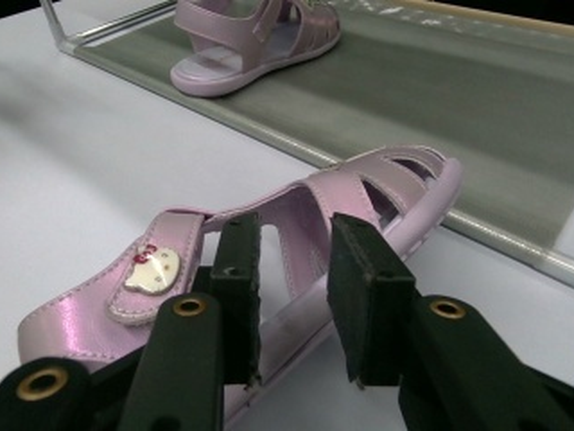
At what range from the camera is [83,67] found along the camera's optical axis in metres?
0.362

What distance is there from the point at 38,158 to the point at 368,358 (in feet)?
0.904

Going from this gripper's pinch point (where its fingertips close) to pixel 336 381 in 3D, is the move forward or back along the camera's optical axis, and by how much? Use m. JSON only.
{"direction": "forward", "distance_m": 0.041}

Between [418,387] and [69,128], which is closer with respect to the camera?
[418,387]

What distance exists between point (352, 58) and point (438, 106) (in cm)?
9.9

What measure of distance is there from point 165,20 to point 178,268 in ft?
1.408

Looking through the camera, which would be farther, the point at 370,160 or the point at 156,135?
the point at 156,135

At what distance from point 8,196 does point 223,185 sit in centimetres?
13.9

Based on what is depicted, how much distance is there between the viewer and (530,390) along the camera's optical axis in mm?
51

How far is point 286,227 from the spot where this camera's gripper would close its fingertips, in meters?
0.031

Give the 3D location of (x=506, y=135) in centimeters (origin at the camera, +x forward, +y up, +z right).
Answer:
(26.1, 5.1, 14.1)

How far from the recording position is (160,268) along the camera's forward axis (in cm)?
9.3

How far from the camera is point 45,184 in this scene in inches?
9.49

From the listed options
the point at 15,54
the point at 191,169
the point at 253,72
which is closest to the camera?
the point at 191,169

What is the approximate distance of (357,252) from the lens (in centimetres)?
7.8

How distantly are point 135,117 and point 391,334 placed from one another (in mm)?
279

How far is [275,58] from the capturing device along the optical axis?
0.320 meters

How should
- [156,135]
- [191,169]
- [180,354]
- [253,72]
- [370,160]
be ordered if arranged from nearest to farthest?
[180,354], [370,160], [191,169], [156,135], [253,72]

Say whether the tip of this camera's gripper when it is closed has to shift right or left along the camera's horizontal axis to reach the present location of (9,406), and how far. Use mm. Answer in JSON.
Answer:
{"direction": "left", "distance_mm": 36}

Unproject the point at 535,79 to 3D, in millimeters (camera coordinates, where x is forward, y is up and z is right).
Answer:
(309, 103, 187)

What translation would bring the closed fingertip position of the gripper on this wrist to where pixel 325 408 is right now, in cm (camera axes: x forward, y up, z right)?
(3.4, -6.5, 1.4)

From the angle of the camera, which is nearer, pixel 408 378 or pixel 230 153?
pixel 408 378

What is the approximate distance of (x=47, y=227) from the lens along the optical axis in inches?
8.45

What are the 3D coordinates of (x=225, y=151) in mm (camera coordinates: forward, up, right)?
(260, 43, -42)

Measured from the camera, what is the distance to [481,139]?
26.0cm

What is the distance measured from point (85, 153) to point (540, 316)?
27.9 centimetres

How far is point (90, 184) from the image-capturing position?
0.240m
